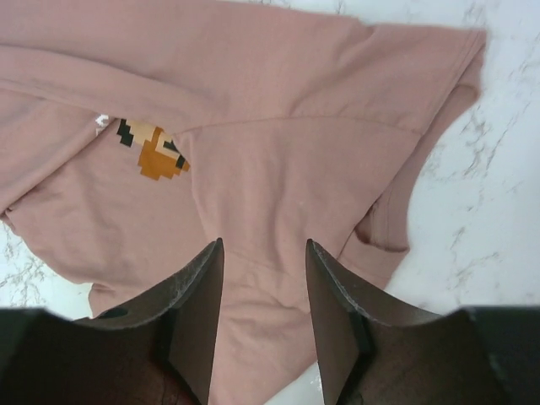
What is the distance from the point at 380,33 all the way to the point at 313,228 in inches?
6.94

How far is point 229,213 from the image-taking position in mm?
314

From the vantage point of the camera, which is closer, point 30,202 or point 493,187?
point 493,187

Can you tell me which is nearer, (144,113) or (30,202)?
(144,113)

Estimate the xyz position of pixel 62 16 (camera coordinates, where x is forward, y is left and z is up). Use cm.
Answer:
(35.5, 22.5, 20.3)

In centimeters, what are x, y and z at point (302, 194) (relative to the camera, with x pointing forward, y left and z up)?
(29.7, -3.0, 0.8)

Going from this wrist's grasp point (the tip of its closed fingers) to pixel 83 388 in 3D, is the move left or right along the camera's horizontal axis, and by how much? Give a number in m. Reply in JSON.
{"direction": "left", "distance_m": 0.022}

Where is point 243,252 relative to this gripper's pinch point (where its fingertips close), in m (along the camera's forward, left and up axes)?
(0.162, 0.022, -0.026)

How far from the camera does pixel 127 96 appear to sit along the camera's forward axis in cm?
33.6

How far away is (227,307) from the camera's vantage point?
0.316 metres

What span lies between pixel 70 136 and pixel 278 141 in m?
0.225

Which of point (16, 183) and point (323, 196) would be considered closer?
point (323, 196)

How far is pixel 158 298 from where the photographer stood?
0.085 metres

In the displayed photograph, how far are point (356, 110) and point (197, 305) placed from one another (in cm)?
24.1

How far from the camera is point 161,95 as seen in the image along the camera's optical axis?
327 mm

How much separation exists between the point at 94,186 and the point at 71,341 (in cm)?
35.0

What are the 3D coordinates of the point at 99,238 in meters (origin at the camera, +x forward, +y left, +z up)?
(0.349, 0.180, -0.037)

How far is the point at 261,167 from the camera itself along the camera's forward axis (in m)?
0.306

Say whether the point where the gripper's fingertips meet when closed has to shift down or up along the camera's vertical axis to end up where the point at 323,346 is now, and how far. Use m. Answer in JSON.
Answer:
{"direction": "down", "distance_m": 0.025}

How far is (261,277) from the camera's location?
0.306 metres

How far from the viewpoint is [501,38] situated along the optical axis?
25.8cm

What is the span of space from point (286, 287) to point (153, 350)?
9.77 inches

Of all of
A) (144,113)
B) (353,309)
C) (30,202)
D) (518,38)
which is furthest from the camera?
(30,202)

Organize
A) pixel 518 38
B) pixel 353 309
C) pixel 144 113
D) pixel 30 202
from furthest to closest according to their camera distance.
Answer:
pixel 30 202 > pixel 144 113 > pixel 518 38 > pixel 353 309

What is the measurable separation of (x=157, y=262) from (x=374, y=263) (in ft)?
0.687

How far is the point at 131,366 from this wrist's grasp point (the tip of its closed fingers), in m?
0.097

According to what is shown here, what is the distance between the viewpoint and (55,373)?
3.7 centimetres
